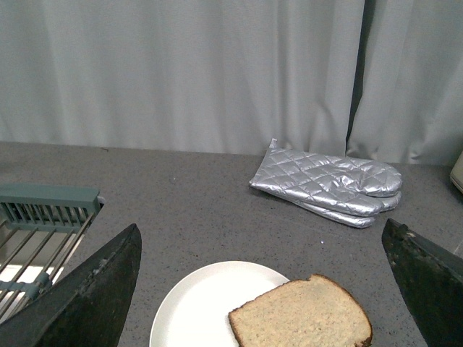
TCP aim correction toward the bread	7.1 cm to the right, 22.7 cm down
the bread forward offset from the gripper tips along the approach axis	11.8 cm
